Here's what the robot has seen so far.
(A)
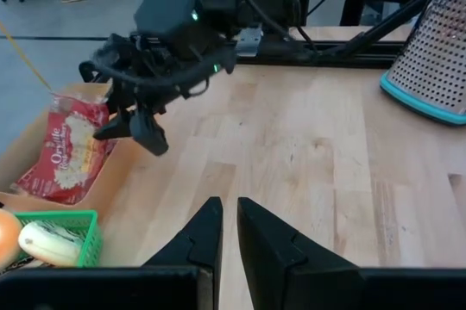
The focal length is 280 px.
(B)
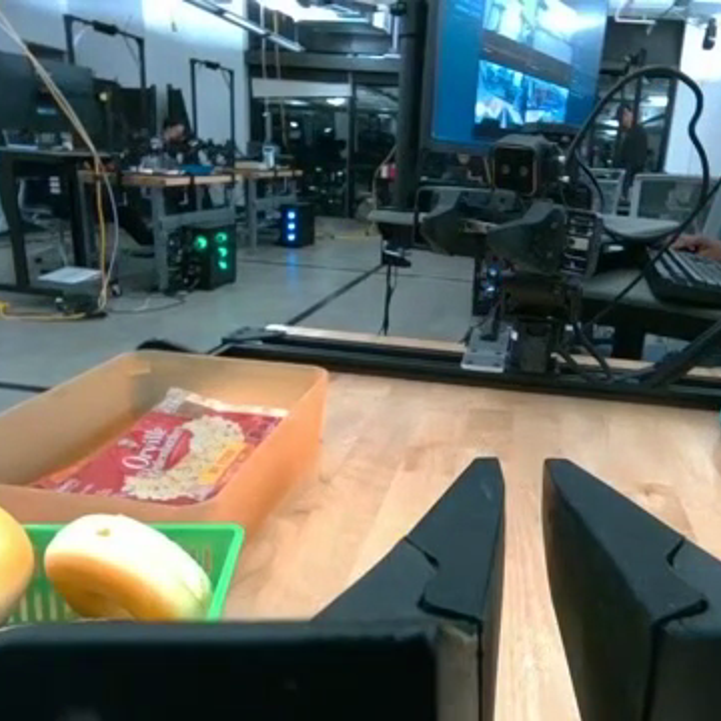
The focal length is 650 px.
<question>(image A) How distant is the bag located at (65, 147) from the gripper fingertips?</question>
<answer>approx. 36.5 centimeters</answer>
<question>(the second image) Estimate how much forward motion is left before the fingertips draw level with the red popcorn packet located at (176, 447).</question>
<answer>approx. 31.9 centimeters</answer>
